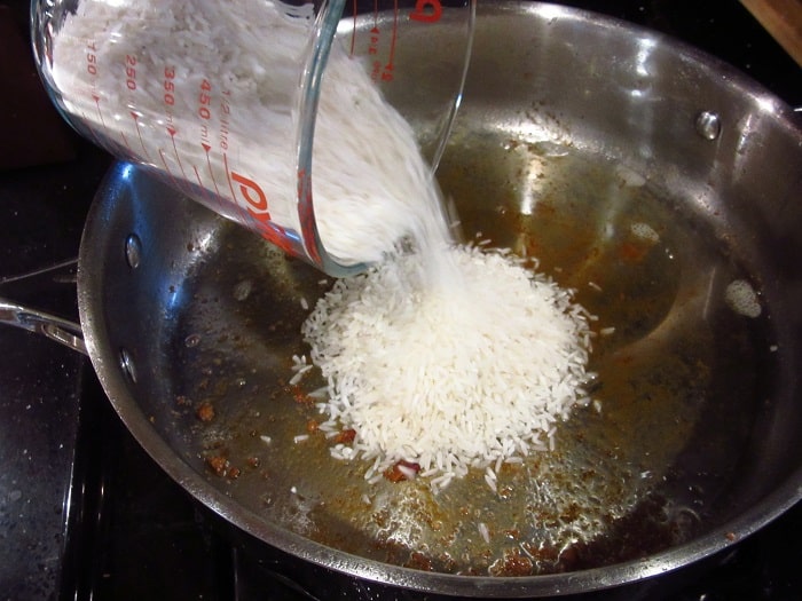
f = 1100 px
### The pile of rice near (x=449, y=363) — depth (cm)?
46.4

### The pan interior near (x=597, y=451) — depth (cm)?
44.8

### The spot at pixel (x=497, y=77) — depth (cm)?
56.1

